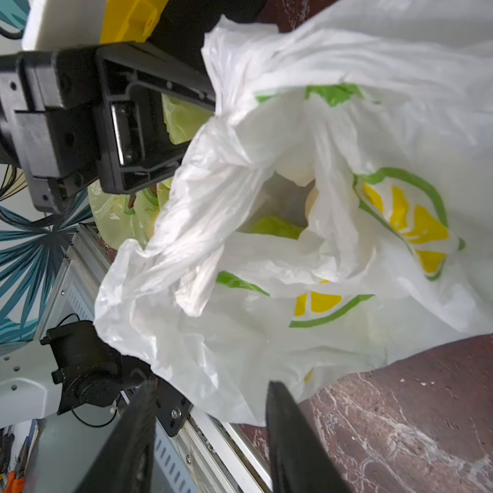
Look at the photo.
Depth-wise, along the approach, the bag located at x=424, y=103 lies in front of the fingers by 25 millimeters.
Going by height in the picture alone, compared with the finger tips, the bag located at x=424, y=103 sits higher.
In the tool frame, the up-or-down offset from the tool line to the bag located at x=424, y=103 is 75 millimeters up.
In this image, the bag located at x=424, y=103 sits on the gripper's right.
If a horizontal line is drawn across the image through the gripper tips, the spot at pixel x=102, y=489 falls below it.
